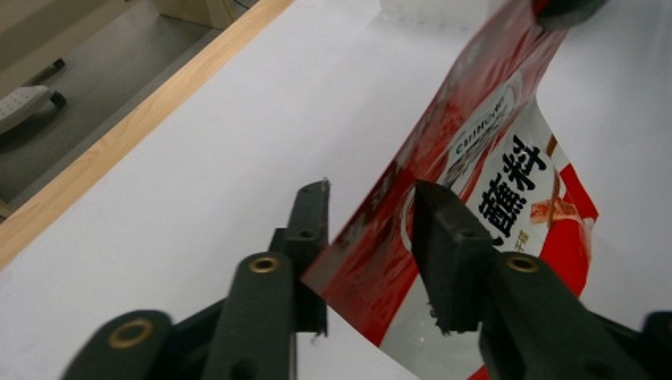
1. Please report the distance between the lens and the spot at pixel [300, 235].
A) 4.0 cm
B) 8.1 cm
B
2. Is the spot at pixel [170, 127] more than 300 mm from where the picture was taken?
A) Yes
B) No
A
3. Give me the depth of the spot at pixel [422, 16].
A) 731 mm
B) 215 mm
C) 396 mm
C
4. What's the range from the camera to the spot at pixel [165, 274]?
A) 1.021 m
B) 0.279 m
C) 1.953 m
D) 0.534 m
B
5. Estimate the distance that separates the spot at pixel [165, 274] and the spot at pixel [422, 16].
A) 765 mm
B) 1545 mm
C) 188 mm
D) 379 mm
D
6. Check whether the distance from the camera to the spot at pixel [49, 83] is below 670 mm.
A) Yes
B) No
B
